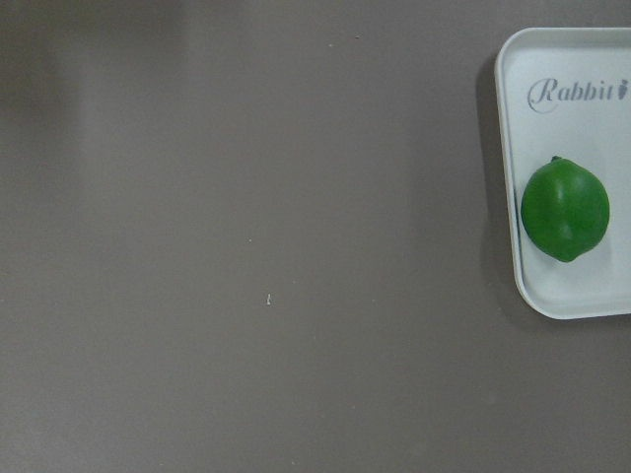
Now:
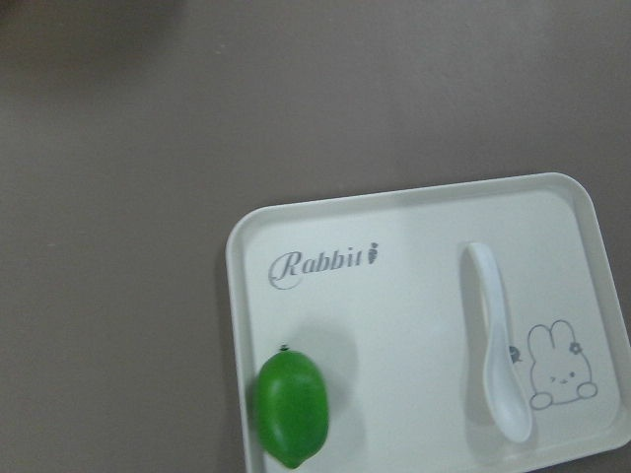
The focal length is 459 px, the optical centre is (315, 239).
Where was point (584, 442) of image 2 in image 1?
out of view
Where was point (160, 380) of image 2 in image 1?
[428, 184]
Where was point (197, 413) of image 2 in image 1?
[460, 216]
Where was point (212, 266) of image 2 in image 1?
[475, 85]
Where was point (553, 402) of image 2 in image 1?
out of view
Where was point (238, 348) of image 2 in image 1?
[503, 159]
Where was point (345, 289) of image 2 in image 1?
[597, 118]
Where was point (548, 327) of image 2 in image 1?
out of view
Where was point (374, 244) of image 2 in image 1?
[624, 81]
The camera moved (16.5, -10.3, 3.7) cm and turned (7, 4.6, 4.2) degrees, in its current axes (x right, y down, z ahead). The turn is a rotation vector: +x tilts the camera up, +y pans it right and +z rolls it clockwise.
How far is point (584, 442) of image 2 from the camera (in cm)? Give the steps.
Match in image 1: out of view, so can't triangulate
Depth ≈ 35.5 cm
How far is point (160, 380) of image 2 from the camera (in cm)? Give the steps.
Match in image 1: (428, 184)
Lens distortion: small
Corrected for the turn = (428, 184) rotated by (-7, -4.6, -4.2) degrees = (387, 234)
Disparity in x = 387 − 160 = 227 px
Pixels from centre = 387 − 315 = 72 px
Depth = (focal length × move right − pixels from centre × move ahead) / disparity = (459 × 16.5 − 72 × 3.7) / 227 = (7573.5 − 266.4) / 227 = 7307.1 / 227 = 32.2 cm
